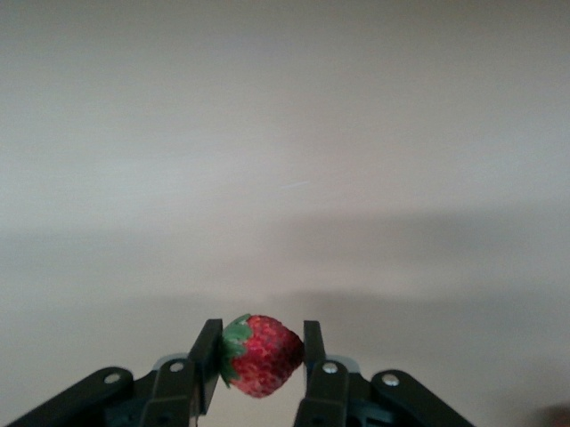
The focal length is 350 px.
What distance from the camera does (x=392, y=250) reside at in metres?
0.23

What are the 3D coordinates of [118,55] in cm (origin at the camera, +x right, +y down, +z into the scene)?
(-11.3, -10.7, 23.0)

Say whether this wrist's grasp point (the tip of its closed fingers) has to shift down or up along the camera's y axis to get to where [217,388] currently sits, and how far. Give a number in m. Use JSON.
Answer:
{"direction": "down", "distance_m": 0.061}

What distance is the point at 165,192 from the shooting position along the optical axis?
0.23 m

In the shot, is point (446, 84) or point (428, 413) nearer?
point (428, 413)

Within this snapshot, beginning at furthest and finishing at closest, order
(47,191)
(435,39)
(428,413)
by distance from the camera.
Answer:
1. (47,191)
2. (435,39)
3. (428,413)

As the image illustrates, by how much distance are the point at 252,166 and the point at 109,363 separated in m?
0.17

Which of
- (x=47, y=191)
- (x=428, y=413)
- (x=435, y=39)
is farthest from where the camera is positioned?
(x=47, y=191)

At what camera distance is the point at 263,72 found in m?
0.22

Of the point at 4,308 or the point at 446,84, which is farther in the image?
the point at 4,308

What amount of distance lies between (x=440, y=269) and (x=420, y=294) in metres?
0.02

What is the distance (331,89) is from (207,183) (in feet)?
0.34

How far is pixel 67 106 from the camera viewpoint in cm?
23.4

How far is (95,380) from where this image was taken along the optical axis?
4.18 inches

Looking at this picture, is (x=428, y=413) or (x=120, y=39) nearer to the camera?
(x=428, y=413)

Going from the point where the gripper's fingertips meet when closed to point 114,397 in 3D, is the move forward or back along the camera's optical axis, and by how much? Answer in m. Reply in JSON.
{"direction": "back", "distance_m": 0.062}

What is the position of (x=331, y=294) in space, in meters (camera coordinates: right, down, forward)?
(0.030, 0.053, 0.229)

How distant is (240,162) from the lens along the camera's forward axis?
228 millimetres

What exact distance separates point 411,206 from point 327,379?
14.4cm

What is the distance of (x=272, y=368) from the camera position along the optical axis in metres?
0.14

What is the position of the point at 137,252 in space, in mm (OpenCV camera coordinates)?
(-103, 26, 236)

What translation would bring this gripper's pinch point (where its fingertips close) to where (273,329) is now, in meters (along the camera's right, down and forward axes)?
(0.005, -0.011, -0.019)

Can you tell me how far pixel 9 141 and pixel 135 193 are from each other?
0.10 m

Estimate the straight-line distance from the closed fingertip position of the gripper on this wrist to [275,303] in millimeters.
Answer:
68

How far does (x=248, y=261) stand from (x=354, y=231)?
0.241ft

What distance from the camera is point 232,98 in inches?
8.91

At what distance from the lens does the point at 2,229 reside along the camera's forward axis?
243 millimetres
